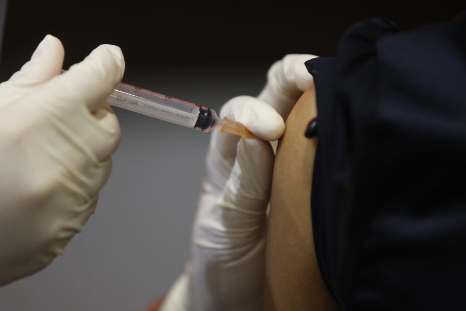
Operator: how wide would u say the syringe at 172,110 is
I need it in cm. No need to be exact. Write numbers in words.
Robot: one centimetre
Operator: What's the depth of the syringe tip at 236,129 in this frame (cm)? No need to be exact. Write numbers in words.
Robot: twenty-one centimetres
